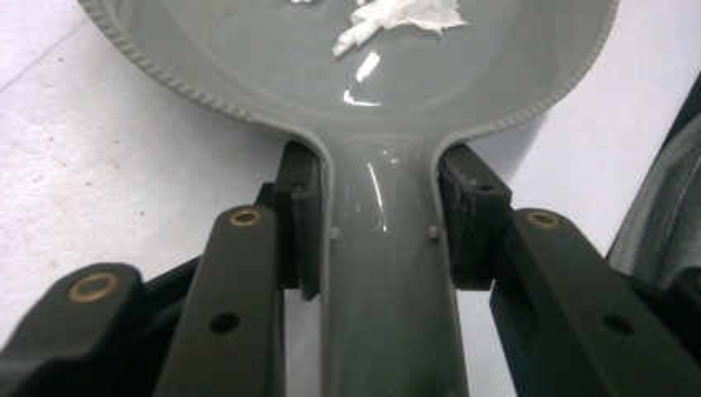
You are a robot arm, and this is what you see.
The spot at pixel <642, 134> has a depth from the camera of 15 cm.
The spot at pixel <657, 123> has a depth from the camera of 15 cm.
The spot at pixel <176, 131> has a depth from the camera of 12 cm.
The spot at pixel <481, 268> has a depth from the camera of 8 cm.
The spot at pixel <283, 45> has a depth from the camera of 12 cm.
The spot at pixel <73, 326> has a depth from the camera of 5 cm.
